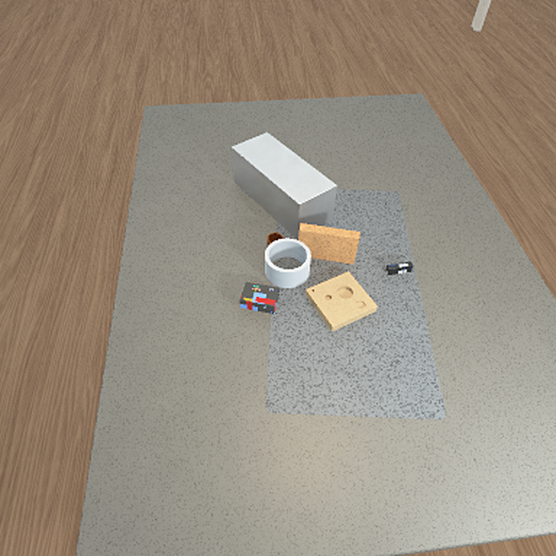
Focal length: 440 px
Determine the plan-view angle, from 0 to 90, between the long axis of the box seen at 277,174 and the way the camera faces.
38°.
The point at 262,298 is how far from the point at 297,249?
14.2 centimeters.
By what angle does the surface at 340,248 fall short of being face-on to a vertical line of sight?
90°.
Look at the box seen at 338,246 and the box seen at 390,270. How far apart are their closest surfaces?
6.5 centimeters.
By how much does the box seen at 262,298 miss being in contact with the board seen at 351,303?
5.1 centimeters.
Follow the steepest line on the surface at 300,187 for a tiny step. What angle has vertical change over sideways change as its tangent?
0°.
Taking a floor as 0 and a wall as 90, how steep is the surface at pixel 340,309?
0°.
